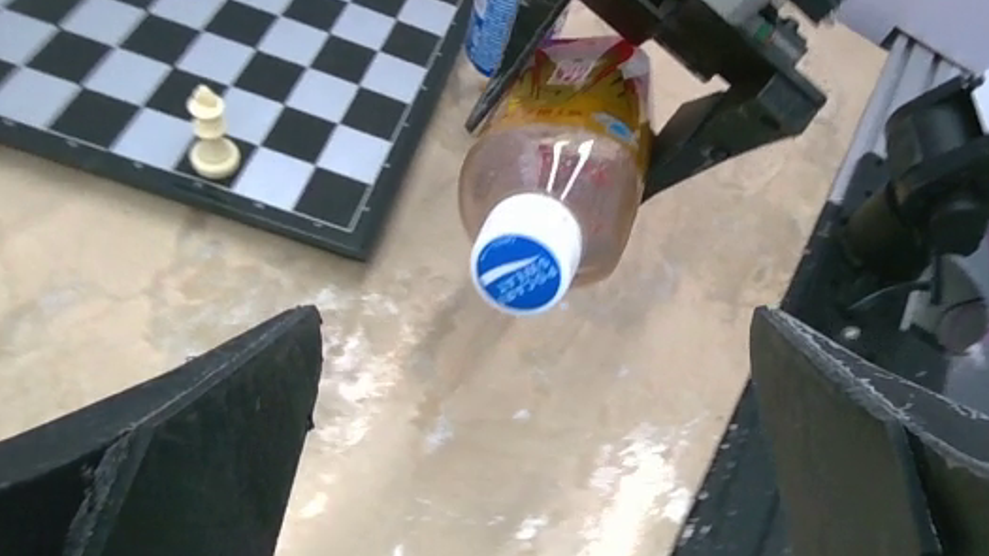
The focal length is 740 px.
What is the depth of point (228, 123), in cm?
44.3
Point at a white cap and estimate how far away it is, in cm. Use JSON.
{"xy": [526, 259], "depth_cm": 20.7}
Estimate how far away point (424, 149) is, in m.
0.499
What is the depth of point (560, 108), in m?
0.254
